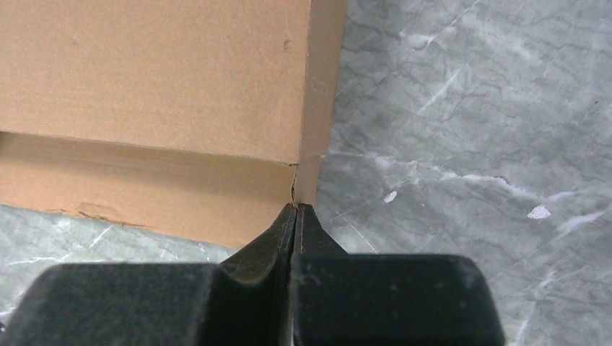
[request] distance camera the spot at 369,110
No need to be exact.
[reply] Its depth is about 17 cm.
[request] The spot at 442,18 vs the spot at 193,122: is the first one nearer the camera? Write 1 for yes and 0 for no.
[reply] 0
[request] between the spot at 30,100 and the spot at 19,233 which is further from camera
[reply] The spot at 19,233 lies farther out.
[request] Which has more distance from the camera: the spot at 115,215 or the spot at 463,186?
[reply] Farther: the spot at 115,215
[request] What's the spatial distance between the spot at 442,18 and the spot at 369,110? No need to be exact.
[reply] Close to 6 cm.
